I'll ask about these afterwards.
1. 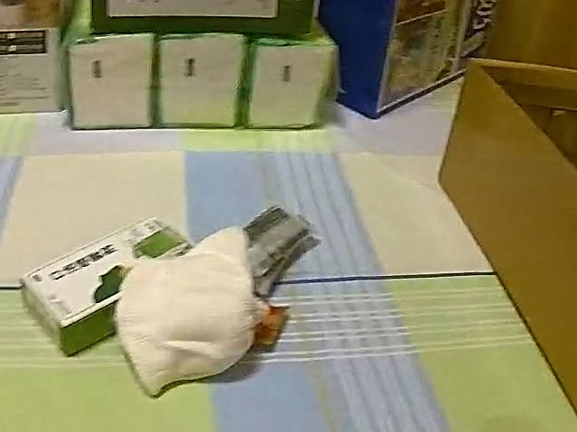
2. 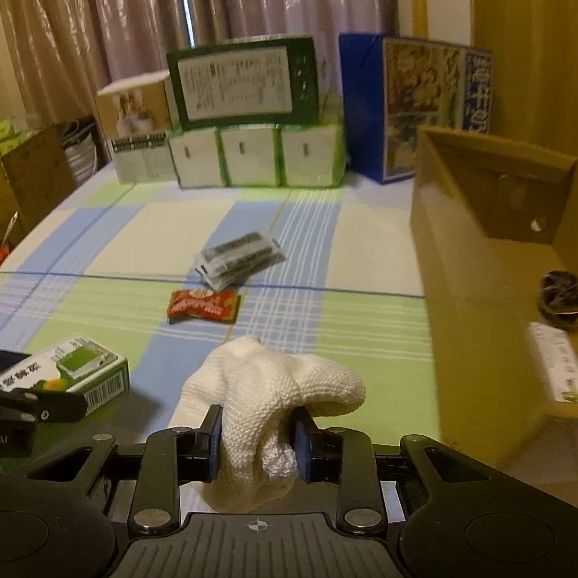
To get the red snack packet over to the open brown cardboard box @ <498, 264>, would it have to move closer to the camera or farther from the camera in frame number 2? closer
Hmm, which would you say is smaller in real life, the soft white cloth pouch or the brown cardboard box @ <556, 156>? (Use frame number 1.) the soft white cloth pouch
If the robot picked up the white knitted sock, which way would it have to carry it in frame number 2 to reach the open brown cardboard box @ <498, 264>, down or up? up
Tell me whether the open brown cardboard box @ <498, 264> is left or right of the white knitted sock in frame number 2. right
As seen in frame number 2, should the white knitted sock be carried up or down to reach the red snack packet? up
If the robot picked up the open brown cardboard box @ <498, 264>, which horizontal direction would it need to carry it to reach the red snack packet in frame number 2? left
